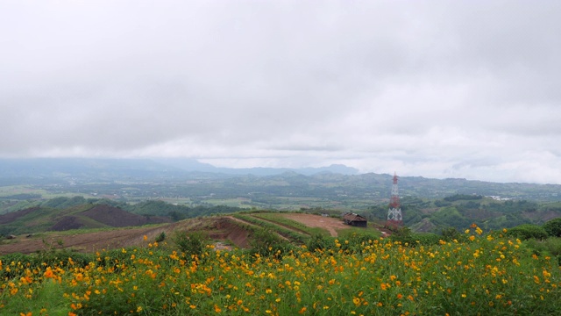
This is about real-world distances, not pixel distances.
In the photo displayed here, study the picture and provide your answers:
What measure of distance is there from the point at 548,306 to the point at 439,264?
1735mm

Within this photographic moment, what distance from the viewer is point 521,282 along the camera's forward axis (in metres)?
5.62

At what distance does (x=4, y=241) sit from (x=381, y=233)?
5195cm

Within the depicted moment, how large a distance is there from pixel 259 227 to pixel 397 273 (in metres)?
32.9

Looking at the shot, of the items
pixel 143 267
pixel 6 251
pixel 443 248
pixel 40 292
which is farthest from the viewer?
pixel 6 251

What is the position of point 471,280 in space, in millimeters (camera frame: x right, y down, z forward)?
(3082, 1977, 5410)

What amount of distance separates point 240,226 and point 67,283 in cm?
3627

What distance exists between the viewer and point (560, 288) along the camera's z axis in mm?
5430

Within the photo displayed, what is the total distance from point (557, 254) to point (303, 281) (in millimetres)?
9015

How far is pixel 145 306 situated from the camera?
16.9ft

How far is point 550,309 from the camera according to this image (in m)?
5.06

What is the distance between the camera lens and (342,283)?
563cm

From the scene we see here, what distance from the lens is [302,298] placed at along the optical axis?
5.11 metres

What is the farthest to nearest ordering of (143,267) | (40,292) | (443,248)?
(443,248) → (143,267) → (40,292)

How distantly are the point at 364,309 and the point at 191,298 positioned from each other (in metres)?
2.83

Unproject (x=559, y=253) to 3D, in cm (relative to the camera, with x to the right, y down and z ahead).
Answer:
(869, 296, 1042)

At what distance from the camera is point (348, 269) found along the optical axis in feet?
21.6

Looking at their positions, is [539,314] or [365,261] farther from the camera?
[365,261]

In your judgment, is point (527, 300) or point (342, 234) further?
point (342, 234)

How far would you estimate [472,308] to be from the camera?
486cm

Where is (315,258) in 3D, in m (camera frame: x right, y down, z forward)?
(0.81, 2.36, 7.87)

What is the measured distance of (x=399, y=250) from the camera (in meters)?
8.21

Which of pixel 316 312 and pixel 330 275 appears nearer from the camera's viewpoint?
pixel 316 312
